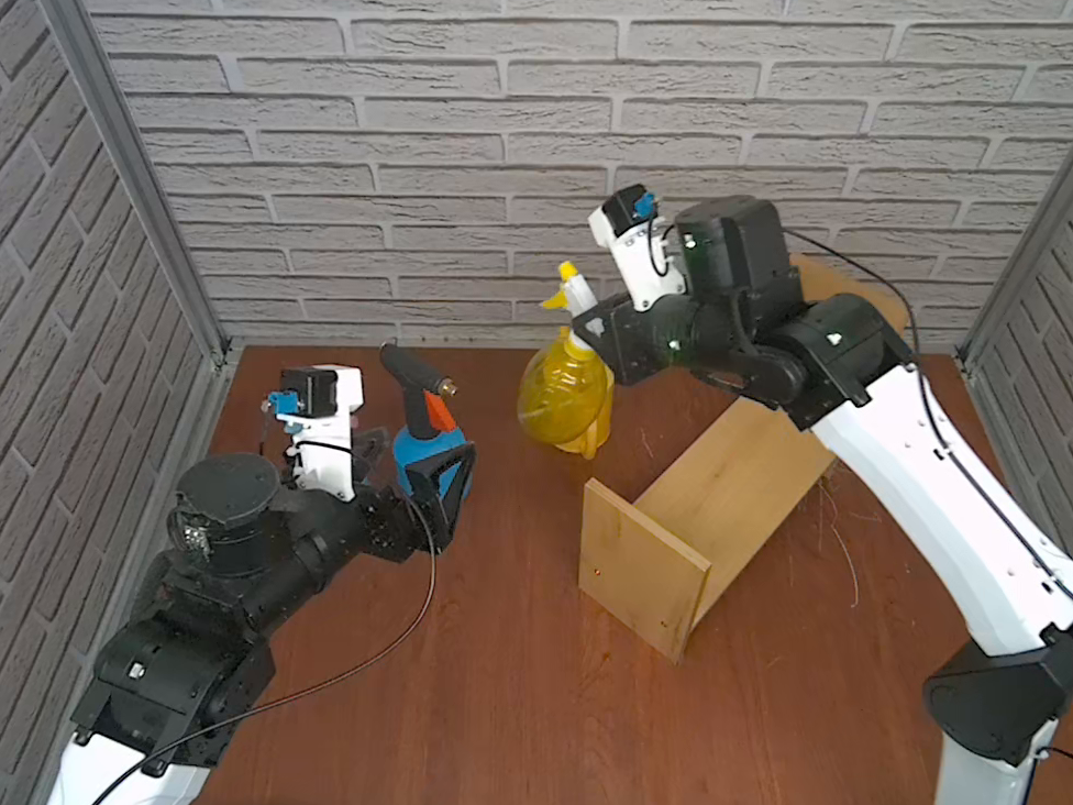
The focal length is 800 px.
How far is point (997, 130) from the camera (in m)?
0.99
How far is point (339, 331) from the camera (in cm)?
125.8
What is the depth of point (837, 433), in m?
0.51
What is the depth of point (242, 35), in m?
0.90
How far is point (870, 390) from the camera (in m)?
0.49
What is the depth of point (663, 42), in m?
0.91
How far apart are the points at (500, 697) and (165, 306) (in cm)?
72.7
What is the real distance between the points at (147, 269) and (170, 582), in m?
0.76
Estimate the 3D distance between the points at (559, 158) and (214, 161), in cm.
44.4
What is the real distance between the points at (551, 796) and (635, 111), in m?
0.79
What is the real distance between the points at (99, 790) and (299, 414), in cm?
23.7
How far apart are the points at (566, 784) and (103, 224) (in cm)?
84.6
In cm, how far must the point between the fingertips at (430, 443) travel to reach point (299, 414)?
13.8
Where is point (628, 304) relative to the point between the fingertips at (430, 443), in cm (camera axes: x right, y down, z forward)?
15.8, -11.0, -1.8
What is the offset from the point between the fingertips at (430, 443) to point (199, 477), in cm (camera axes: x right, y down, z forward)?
-10.6, 1.5, -18.1
